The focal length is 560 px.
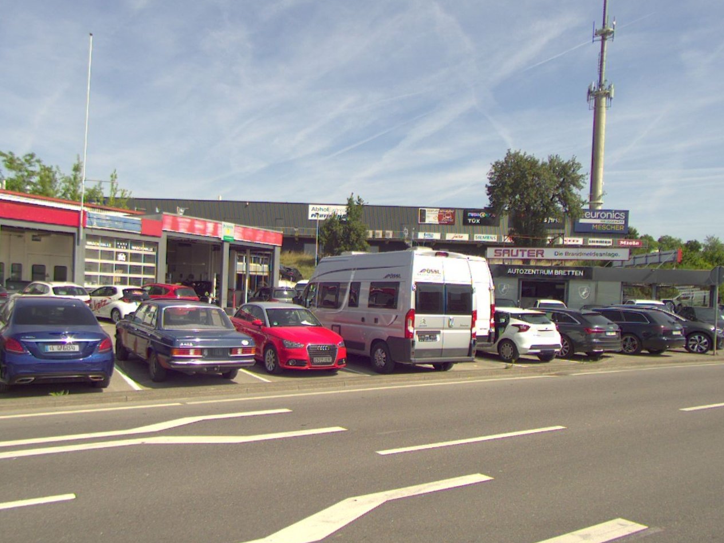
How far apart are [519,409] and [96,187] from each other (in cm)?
4434

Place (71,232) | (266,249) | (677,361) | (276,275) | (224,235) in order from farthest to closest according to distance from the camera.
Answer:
(266,249), (276,275), (224,235), (71,232), (677,361)

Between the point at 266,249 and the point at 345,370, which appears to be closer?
the point at 345,370

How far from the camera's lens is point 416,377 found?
11233 millimetres

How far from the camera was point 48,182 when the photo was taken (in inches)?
1710

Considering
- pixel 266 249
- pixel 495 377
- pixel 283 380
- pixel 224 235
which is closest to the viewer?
pixel 283 380

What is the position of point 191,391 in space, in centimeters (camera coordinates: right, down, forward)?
(-271, 184, 867)

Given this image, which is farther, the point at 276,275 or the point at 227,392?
the point at 276,275

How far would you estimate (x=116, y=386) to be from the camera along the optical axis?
27.0 feet

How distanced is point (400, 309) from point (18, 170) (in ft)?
127

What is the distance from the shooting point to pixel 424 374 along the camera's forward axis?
1169 centimetres

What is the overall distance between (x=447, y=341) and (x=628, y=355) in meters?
7.11

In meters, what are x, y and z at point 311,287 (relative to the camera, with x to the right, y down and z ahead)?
(-1.41, 0.43, 15.42)

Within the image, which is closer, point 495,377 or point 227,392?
point 227,392

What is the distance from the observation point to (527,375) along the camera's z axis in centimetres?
1222

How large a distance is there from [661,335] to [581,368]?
20.5 feet

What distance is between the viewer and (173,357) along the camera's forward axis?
30.4 ft

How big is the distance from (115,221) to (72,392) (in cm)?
2000

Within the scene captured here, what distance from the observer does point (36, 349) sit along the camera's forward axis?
7.84m

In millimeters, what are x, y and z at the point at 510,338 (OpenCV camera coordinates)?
(4043, 1807, 16129)

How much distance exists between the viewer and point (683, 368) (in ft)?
48.3

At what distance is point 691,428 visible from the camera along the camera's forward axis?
298 inches

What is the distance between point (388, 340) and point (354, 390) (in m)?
3.15
